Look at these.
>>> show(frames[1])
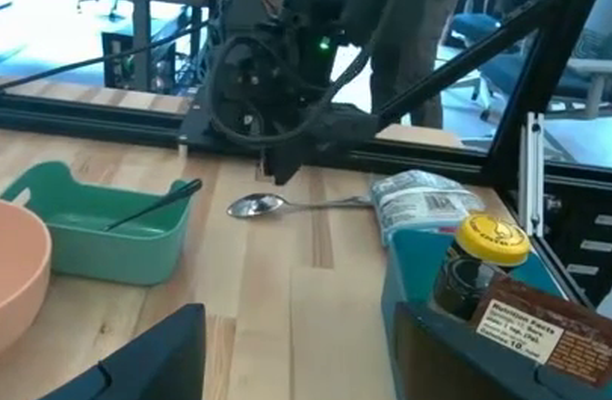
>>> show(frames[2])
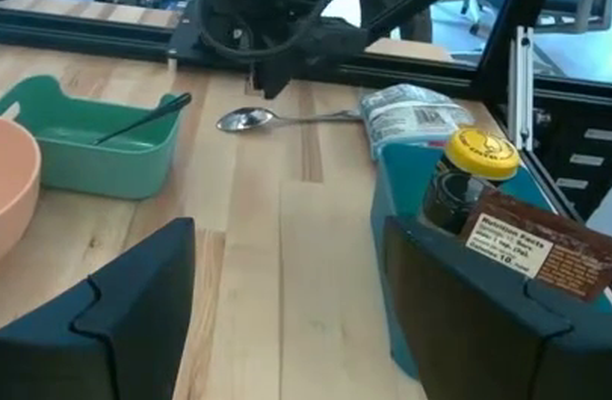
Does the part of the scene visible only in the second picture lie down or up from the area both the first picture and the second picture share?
Down
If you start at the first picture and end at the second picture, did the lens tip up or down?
Down
